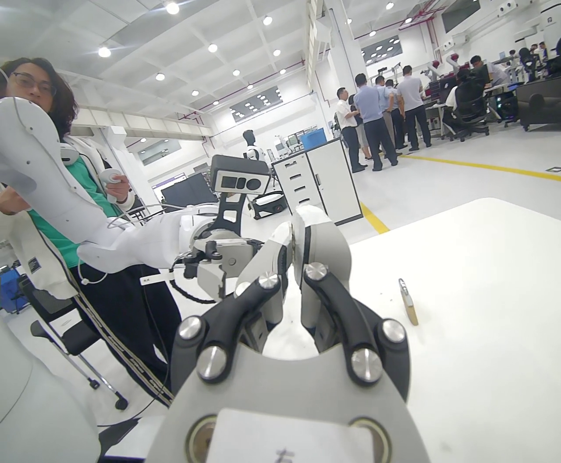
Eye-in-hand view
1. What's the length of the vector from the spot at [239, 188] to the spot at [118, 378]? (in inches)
Roughly 85.0 in
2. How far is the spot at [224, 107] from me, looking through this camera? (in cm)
Roughly 608.2 cm
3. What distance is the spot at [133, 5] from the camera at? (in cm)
Roughly 247.7 cm
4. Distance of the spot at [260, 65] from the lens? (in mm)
Roughly 5177 mm
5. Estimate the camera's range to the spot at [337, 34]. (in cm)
Roughly 410.5 cm
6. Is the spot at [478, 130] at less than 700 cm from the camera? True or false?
True
